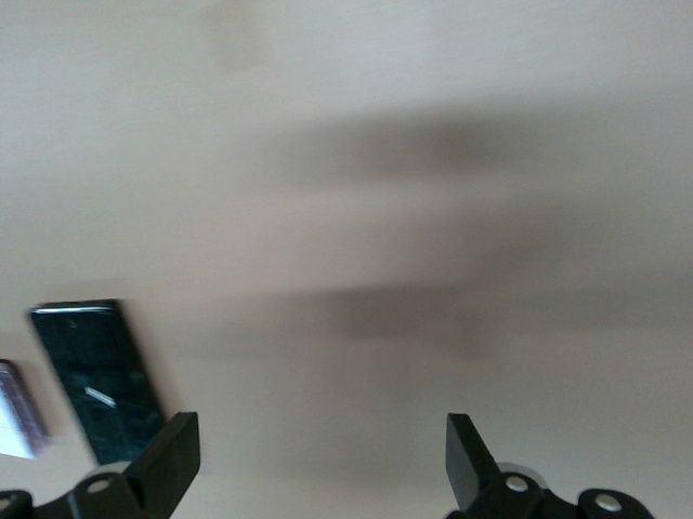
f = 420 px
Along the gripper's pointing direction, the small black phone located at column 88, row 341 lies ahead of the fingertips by 12.0 cm.
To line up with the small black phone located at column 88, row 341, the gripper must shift left.
